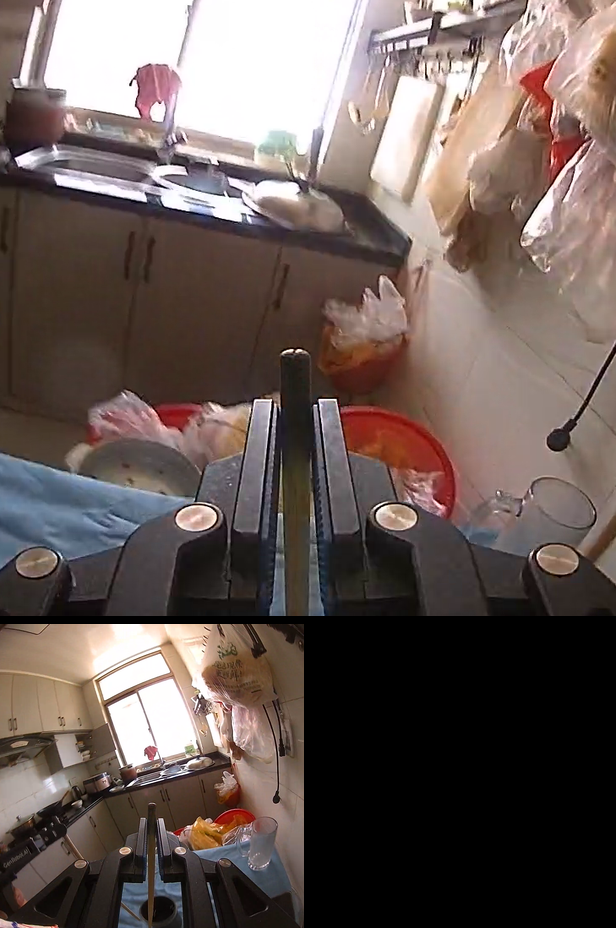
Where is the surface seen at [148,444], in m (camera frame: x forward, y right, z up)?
(0.832, -0.267, -0.233)

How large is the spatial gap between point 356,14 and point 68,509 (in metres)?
1.81

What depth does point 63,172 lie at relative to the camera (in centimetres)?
131.4

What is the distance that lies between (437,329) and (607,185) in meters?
0.63

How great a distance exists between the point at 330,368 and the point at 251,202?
537mm

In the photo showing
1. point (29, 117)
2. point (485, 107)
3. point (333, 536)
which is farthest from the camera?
point (29, 117)

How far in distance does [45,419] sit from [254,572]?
1.70m

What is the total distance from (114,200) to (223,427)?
0.72 m

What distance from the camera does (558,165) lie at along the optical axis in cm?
70.5

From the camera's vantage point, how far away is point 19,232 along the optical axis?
49.57 inches

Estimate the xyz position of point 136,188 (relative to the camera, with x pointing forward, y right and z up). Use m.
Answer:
(1.351, -0.475, 0.325)

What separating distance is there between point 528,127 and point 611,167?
24.2cm

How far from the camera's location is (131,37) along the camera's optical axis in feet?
5.45

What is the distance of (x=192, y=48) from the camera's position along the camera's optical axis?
1707mm

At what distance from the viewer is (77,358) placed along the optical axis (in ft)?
4.73

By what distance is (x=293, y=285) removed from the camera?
4.702ft

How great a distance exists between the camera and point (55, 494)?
0.46 metres

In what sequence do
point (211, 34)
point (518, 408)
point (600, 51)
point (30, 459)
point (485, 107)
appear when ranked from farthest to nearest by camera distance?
point (211, 34) > point (30, 459) > point (485, 107) > point (518, 408) > point (600, 51)

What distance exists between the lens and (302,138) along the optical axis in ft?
6.15

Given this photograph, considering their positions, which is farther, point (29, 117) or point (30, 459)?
point (29, 117)

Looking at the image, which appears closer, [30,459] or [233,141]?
[30,459]

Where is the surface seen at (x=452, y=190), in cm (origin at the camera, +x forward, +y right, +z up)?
(100.8, 29.4, 23.6)

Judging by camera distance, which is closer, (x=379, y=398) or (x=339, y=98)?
(x=379, y=398)
